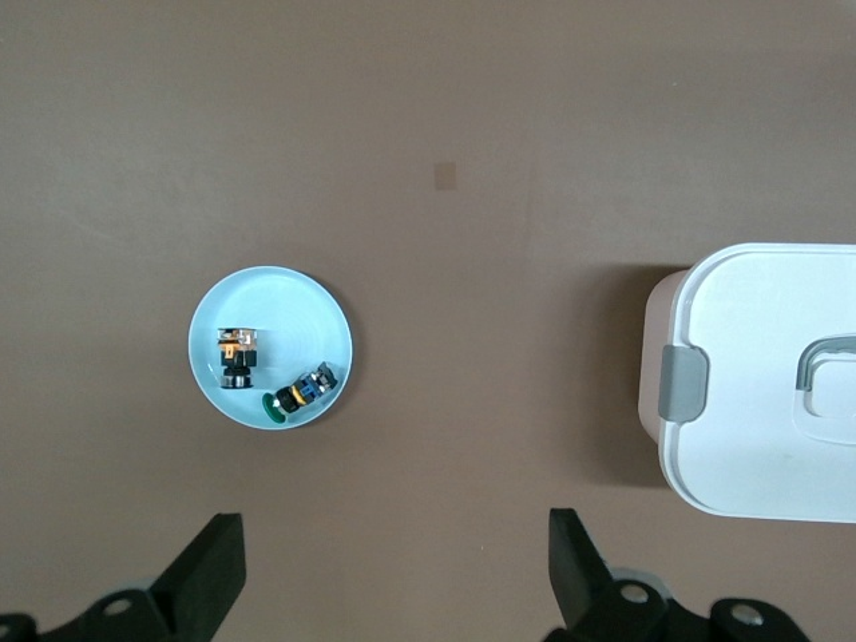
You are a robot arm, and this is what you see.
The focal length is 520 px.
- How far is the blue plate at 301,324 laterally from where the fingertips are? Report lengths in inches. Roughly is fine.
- left 5 in
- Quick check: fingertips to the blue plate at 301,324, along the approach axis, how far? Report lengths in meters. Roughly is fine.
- 0.43 m
